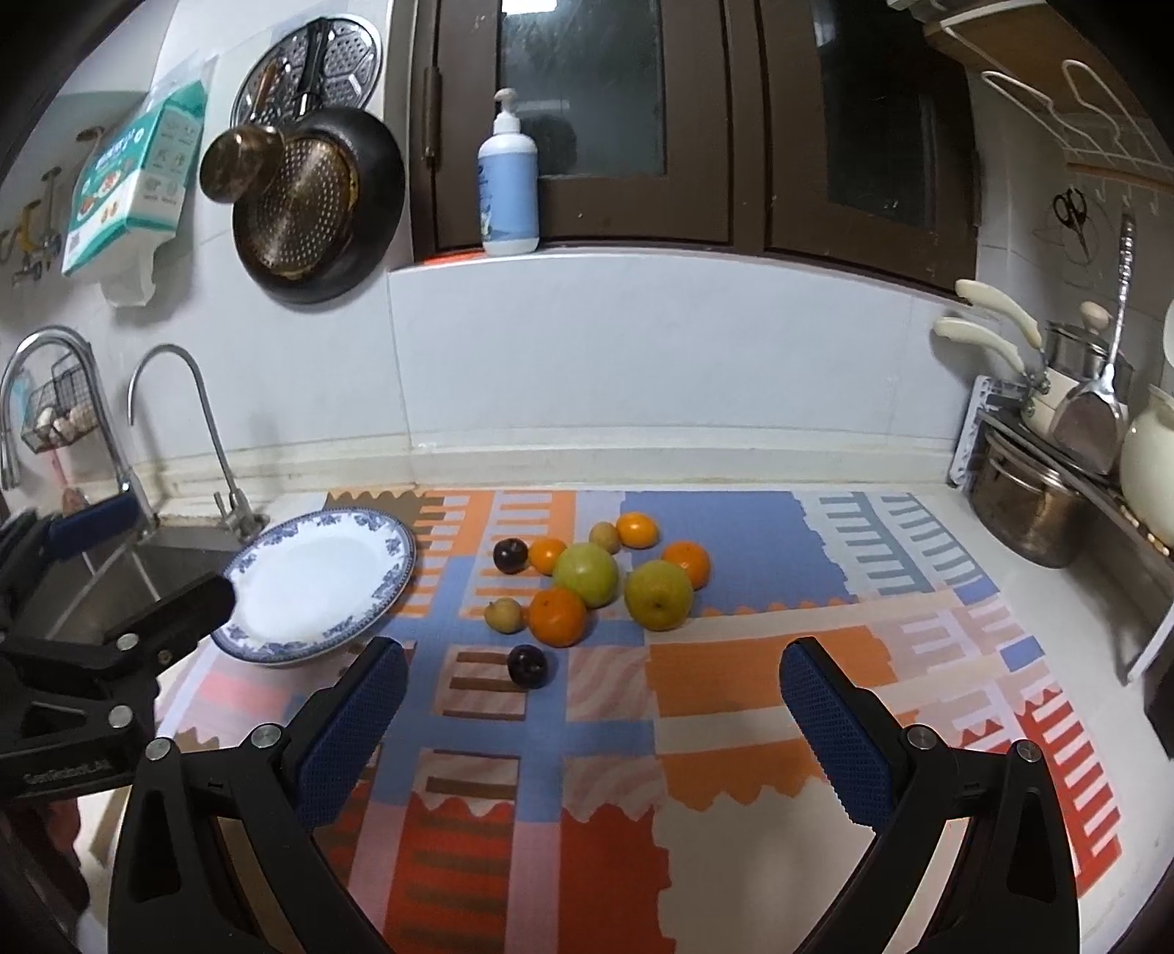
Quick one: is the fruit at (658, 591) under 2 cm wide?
No
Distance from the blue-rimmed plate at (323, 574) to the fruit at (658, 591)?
30.0 cm
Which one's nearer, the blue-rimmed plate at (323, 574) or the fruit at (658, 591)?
The fruit
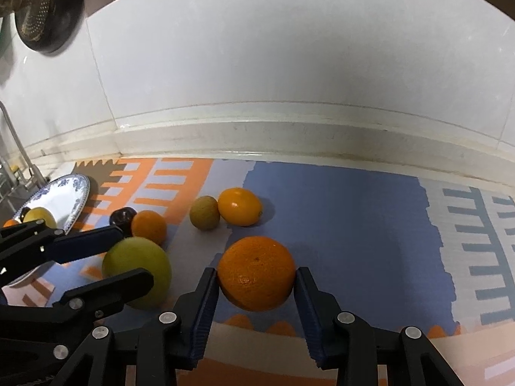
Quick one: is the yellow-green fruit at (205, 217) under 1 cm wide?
No
